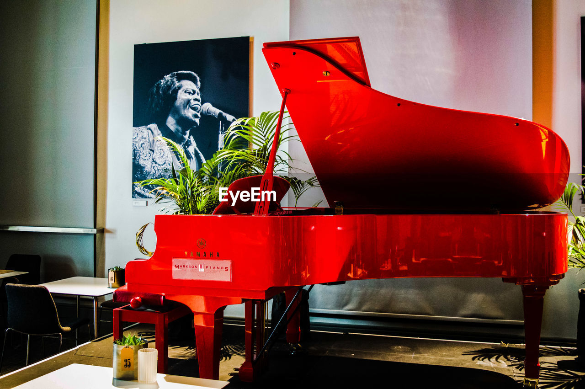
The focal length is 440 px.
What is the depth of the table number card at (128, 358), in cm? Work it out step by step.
Edges: (126, 345), (127, 371)
Actual size ≈ 8.0 cm
Apparent size = √((127 - 126)² + (371 - 345)²) = 26 px
Depth = focal length · actual size / apparent size = 440 · 8.0 / 26 = 135.4 cm
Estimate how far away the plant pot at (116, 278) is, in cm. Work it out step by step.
Edges: (116, 270), (116, 288)
Actual size ≈ 13.8 cm
Apparent size = 288 - 270 = 18 px
Depth = focal length · actual size / apparent size = 440 · 13.8 / 18 = 337.3 cm
